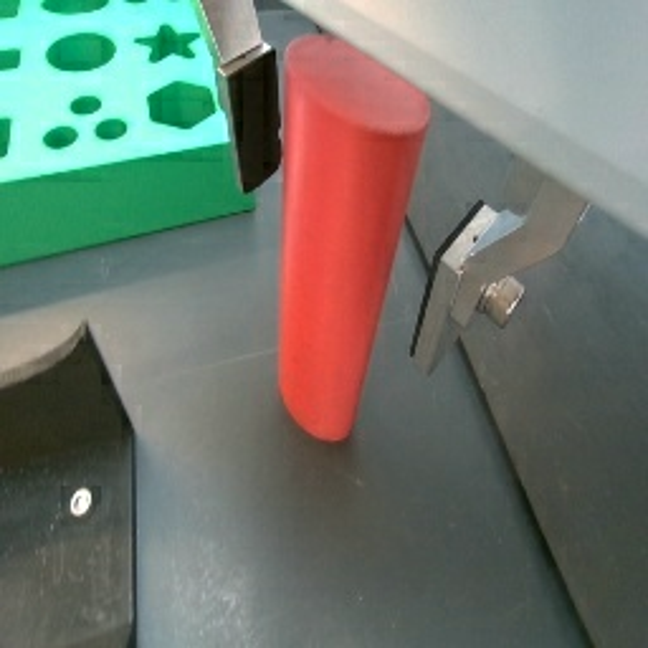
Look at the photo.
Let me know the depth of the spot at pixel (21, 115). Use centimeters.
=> About 26.9 centimeters
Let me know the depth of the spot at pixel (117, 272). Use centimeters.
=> About 27.5 centimeters
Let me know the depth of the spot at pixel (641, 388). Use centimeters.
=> About 19.3 centimeters
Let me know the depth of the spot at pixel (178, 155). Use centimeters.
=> About 26.8 centimeters
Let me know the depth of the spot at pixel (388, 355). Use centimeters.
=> About 26.3 centimeters
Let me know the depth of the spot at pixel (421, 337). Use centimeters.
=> About 13.4 centimeters
